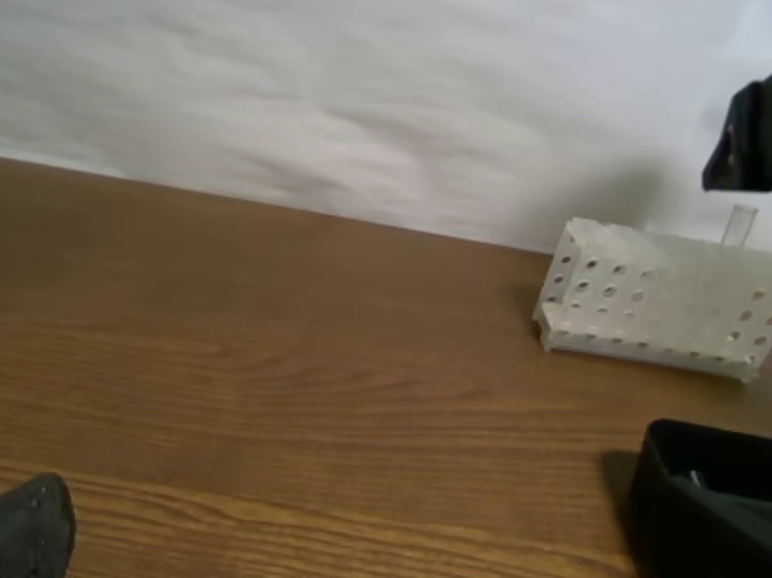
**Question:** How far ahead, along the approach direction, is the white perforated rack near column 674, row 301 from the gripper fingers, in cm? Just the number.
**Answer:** 35.4

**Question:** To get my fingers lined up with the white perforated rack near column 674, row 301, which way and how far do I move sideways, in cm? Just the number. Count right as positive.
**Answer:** 22.6

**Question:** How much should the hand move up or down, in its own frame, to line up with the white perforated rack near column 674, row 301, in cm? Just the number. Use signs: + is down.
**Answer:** 13.6

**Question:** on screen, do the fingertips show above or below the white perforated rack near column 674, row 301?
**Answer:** below

